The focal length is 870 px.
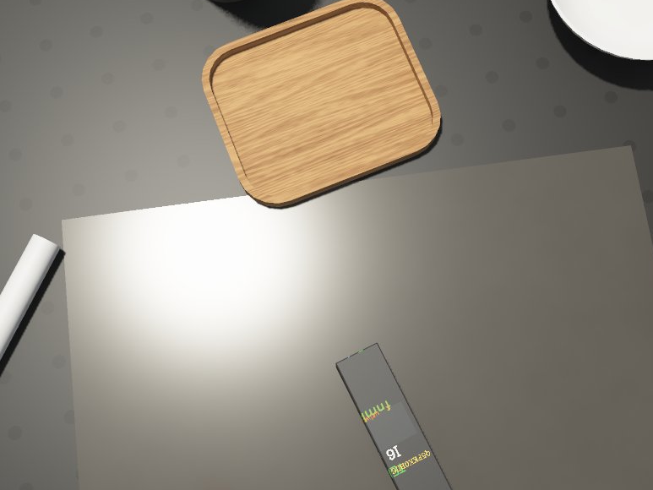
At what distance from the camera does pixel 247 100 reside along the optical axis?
776 millimetres

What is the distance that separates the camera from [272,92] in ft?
2.551

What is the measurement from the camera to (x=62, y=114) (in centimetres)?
78.1

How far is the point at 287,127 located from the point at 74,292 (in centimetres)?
23.4

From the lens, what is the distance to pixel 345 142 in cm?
76.6

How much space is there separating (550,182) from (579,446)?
22.5 centimetres

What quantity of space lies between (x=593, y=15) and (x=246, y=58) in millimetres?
317

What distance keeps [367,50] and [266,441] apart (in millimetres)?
356

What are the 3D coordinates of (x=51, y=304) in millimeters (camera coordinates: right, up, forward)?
(-236, -51, 744)

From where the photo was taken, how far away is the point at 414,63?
2.529ft

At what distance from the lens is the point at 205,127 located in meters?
0.775

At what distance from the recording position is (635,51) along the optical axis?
2.499ft

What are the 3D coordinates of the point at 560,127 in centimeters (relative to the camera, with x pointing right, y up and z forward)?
(20.7, 10.4, 76.9)

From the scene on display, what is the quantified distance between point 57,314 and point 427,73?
0.389m

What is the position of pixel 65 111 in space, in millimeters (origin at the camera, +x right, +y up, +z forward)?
(-235, 120, 781)

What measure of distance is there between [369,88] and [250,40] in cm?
11.5

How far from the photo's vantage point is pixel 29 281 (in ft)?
2.376

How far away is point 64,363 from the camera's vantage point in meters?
0.733
